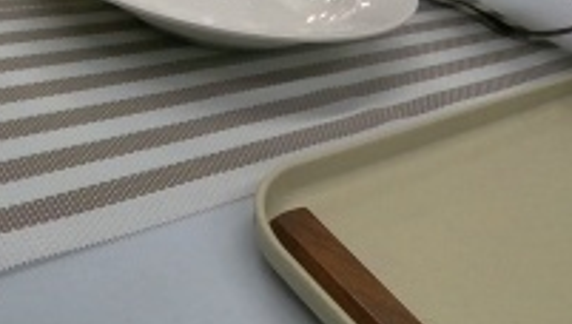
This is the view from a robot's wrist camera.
Which of the spot at pixel x=559, y=35 and the spot at pixel x=277, y=240 is at the front, depth-wise?
the spot at pixel x=277, y=240

Has the spot at pixel x=175, y=277 got more than 30 centimeters of space between it and the camera?
no

Estimate the camera's range to the spot at pixel x=305, y=208.
~20.5 centimeters

What's the straight distance from the spot at pixel x=357, y=146 over to the spot at pixel x=175, y=277?
~9.3 centimeters

What's the range from the camera to the spot at pixel x=206, y=319?
~17.7 centimeters

Estimate the real-world distance between the spot at pixel x=206, y=319 and the spot at pixel x=559, y=35.
~38.3 centimeters

Between the spot at pixel x=305, y=208 and the spot at pixel x=396, y=245, how far is it?
~3.9 centimeters

